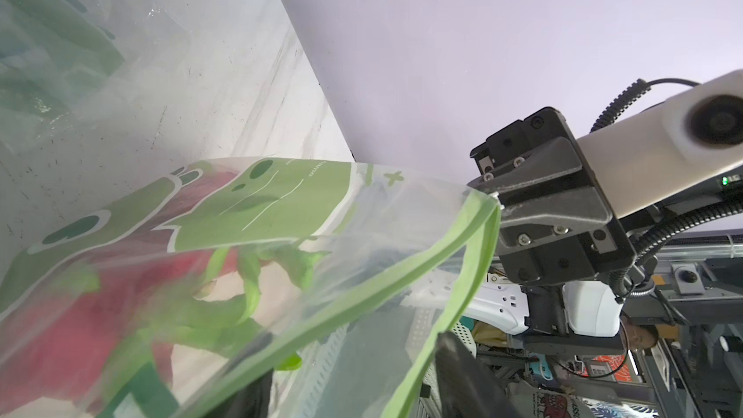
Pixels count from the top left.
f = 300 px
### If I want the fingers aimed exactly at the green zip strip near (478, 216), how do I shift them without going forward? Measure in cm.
5.3 to the right, 1.5 up

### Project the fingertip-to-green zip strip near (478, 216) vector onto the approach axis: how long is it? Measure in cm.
4.9

